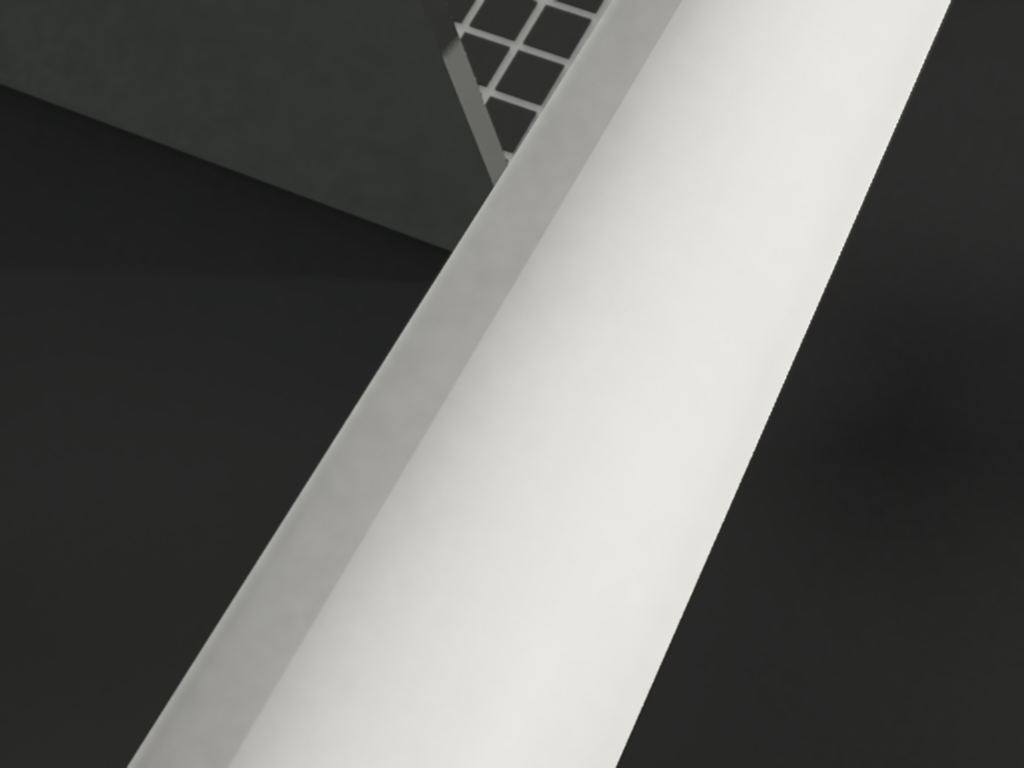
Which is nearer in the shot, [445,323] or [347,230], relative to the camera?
[445,323]

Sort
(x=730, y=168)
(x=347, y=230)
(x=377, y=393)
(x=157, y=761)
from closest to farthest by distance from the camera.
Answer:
(x=157, y=761) → (x=377, y=393) → (x=730, y=168) → (x=347, y=230)

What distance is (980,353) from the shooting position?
62.4cm

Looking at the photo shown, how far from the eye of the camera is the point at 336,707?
0.864 ft

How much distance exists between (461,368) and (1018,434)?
33.8cm

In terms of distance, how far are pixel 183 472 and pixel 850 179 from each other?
0.316 m

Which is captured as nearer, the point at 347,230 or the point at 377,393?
the point at 377,393

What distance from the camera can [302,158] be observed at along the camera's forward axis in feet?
2.128

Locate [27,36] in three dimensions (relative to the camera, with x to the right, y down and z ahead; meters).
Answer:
(-0.146, -0.105, 0.663)

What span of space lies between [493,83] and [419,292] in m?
0.072

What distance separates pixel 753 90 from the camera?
1.167ft

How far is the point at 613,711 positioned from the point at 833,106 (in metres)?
0.124

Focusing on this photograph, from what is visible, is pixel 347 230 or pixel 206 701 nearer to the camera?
pixel 206 701

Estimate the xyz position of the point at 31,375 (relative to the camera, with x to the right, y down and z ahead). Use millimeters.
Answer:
(-145, -3, 663)

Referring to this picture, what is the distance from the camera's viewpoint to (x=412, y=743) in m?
0.262

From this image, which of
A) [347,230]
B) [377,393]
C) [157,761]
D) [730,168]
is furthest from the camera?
[347,230]

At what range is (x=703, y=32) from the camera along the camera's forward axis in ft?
1.194

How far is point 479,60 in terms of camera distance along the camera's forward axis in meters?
0.682

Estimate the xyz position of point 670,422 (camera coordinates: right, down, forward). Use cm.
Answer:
(2.2, 0.5, 31.0)

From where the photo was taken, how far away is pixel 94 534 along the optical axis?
63.3cm

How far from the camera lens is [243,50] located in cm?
59.4

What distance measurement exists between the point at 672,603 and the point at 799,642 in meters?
0.291

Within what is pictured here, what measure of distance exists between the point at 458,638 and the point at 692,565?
0.051 metres
